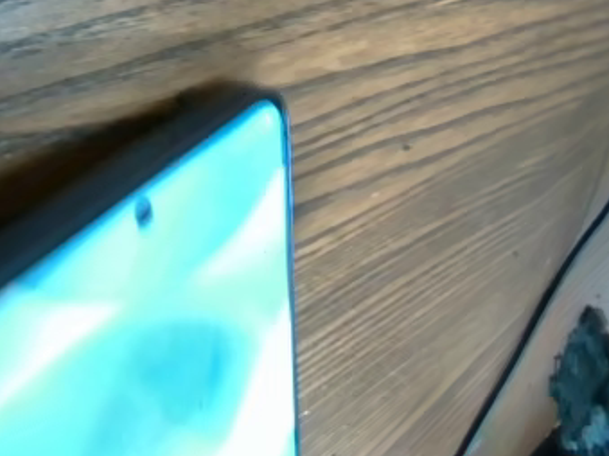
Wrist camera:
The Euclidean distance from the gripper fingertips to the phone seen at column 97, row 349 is 0.030m.
